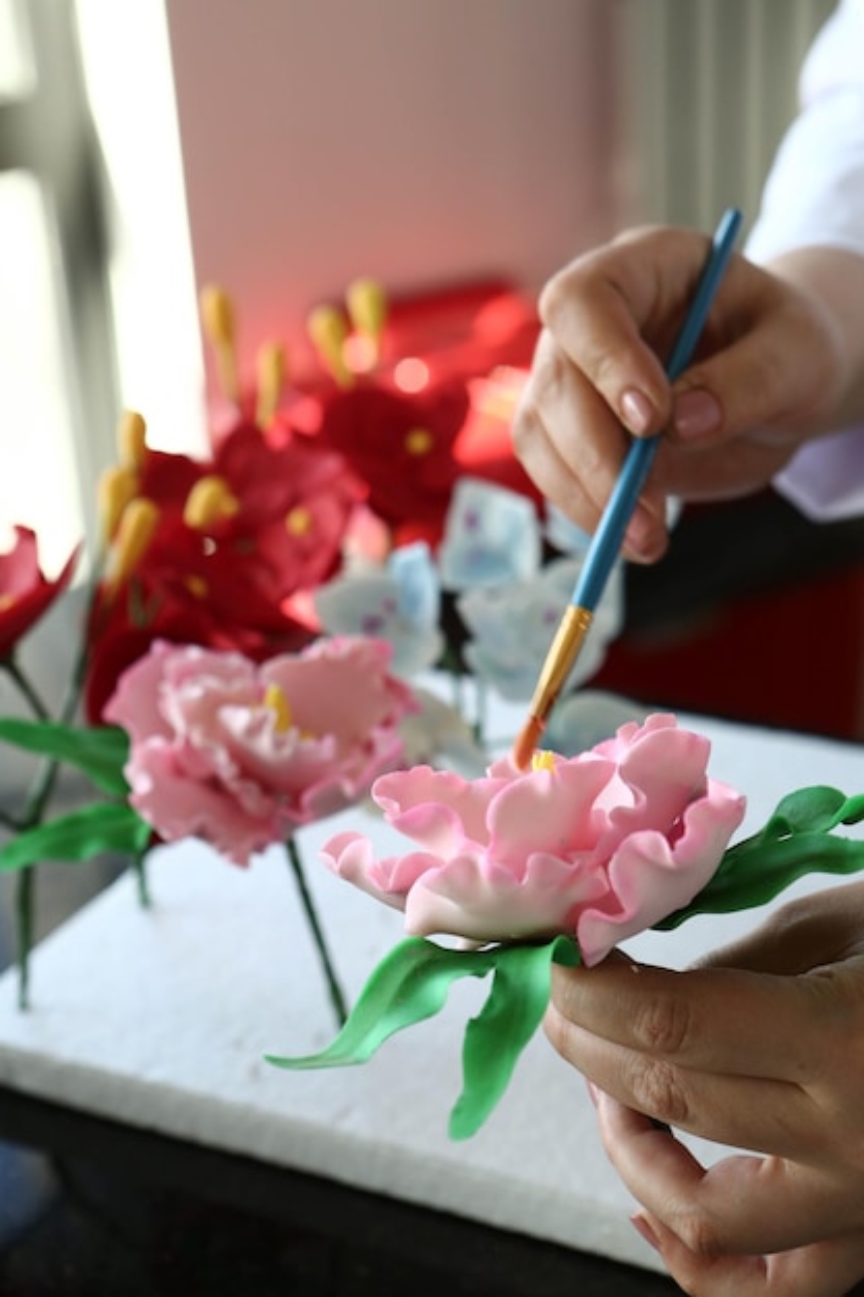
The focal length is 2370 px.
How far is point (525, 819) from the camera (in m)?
0.520
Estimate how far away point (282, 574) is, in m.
0.900
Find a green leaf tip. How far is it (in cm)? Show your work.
Location: (427, 995)
Edge pixels: (266, 1057), (577, 962)
Size in the image = sqrt((577 - 266)^2 + (1057 - 962)^2) = 325 px
True size ≈ 7.4 cm
Distance = focal length * true size / size in the image = 2370 * 7.4 / 325 = 54.0 cm
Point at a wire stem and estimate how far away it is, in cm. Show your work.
Location: (318, 935)
Edge pixels: (289, 838), (342, 1026)
Size in the image = sqrt((342 - 289)^2 + (1026 - 838)^2) = 195 px
True size ≈ 6.7 cm
Distance = focal length * true size / size in the image = 2370 * 6.7 / 195 = 81.4 cm
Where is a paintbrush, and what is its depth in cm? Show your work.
Location: (620, 510)
Edge pixels: (521, 767), (736, 212)
Size in the image = sqrt((736 - 521)^2 + (767 - 212)^2) = 595 px
True size ≈ 18.2 cm
Distance = focal length * true size / size in the image = 2370 * 18.2 / 595 = 72.5 cm
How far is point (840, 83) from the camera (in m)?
1.092
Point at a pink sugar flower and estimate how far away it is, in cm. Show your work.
Location: (552, 840)
Edge pixels: (336, 873), (742, 811)
Size in the image = sqrt((742 - 336)^2 + (873 - 811)^2) = 411 px
True size ≈ 9.1 cm
Distance = focal length * true size / size in the image = 2370 * 9.1 / 411 = 52.5 cm
